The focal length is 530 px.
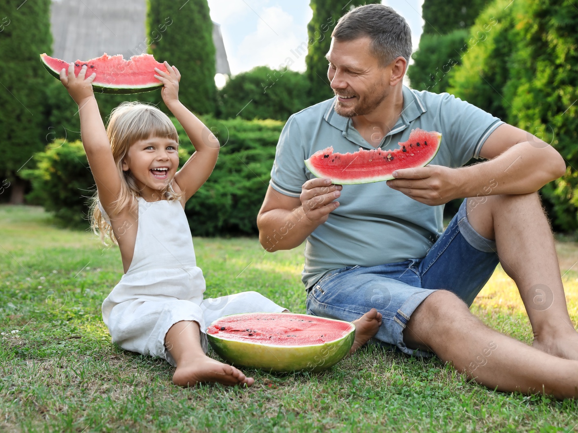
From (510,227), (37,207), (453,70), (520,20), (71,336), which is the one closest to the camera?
(510,227)

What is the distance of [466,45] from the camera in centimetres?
1096

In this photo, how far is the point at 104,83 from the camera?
9.22ft

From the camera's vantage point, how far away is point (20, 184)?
48.1 feet

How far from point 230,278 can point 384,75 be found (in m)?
2.62

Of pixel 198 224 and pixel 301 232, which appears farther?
pixel 198 224

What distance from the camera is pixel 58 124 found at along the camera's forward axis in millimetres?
13018

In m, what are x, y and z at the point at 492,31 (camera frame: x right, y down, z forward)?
(3.63, -3.30, 9.49)

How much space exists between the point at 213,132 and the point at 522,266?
7693 mm

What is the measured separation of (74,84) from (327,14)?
9.44 meters

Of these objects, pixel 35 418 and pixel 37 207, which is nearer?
pixel 35 418

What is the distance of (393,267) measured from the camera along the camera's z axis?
9.38 feet

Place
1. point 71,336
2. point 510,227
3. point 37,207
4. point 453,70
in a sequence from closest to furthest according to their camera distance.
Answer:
point 510,227
point 71,336
point 453,70
point 37,207

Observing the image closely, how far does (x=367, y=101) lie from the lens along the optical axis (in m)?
2.89

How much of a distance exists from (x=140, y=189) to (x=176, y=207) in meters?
0.22

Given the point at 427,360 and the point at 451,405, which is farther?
the point at 427,360

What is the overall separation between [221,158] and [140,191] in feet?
21.6

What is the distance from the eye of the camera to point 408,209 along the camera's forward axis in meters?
2.93

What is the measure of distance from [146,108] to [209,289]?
1860 mm

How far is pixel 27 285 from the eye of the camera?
14.5ft

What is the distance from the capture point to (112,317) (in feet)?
8.83

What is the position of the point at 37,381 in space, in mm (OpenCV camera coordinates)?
(-1062, 697, 2271)

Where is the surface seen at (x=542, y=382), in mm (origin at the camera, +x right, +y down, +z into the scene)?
(947, 623, 1987)
